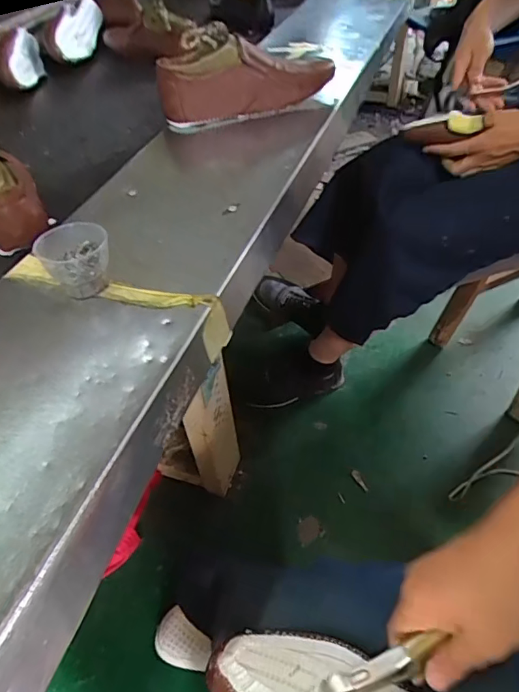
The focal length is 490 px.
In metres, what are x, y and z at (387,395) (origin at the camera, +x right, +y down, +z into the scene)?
(0.309, 0.120, 1.192)

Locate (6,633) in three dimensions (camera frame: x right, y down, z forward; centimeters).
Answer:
(-14.2, 16.1, 27.7)

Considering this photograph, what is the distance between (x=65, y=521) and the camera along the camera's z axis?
318mm

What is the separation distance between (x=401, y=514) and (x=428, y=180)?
65.8 cm

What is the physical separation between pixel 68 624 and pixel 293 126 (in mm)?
666

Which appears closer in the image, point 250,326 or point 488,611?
point 488,611

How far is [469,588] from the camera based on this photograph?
0.325 meters

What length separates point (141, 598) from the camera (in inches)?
36.54

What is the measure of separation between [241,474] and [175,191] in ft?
2.210

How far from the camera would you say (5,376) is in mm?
409

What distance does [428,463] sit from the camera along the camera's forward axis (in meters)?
1.076

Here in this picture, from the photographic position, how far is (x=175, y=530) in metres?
1.007

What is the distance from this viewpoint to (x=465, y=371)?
4.101 ft

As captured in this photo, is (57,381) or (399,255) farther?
(399,255)

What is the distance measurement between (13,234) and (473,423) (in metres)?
1.016

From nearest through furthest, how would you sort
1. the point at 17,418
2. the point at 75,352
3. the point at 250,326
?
1. the point at 17,418
2. the point at 75,352
3. the point at 250,326

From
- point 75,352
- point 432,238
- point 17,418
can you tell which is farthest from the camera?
point 432,238

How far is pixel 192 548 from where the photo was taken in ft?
3.254

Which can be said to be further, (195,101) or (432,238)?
(432,238)

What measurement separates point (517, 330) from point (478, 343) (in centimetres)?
10.3

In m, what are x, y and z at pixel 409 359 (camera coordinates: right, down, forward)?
(0.382, 0.034, 1.254)

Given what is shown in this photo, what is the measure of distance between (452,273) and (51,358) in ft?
2.345

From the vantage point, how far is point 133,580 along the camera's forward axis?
3.087 feet
